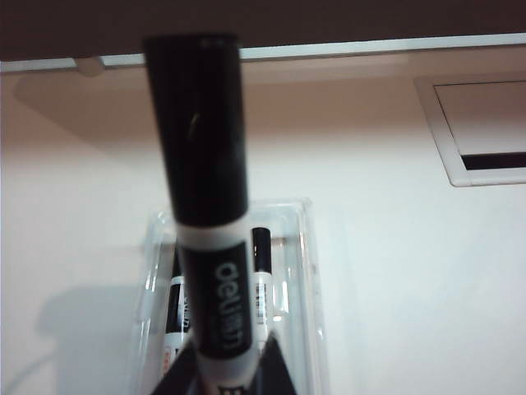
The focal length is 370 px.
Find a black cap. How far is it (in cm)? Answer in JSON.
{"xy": [194, 74], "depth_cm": 5.1}
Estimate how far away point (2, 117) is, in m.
0.335
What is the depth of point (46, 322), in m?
0.234
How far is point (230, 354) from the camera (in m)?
0.076
